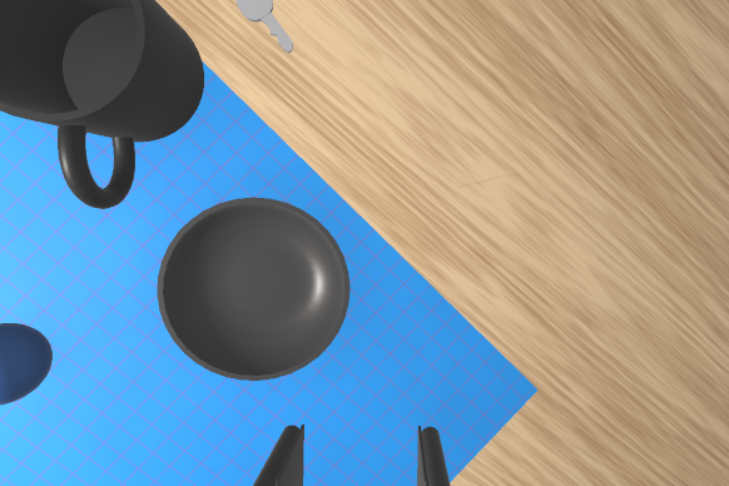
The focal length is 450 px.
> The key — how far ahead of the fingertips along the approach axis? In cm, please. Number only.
12.0
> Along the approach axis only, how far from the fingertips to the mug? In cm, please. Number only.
11.0
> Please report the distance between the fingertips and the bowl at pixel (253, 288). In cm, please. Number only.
15.7
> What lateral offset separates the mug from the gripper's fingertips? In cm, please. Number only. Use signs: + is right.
-15.9
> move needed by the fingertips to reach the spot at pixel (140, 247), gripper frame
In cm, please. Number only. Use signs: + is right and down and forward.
(-14.0, -6.1, 12.7)
